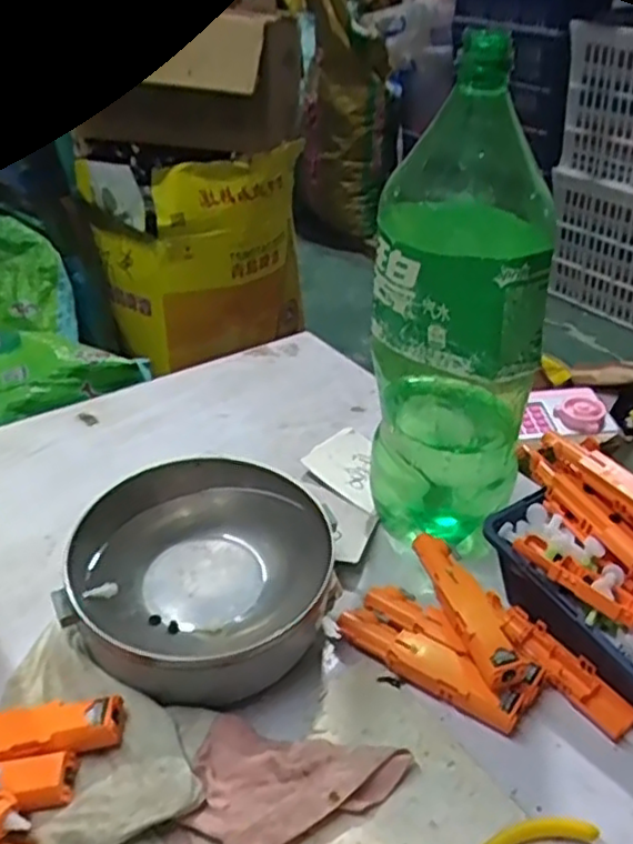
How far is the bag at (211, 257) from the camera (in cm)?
118.2
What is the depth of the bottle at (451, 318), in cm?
48.2
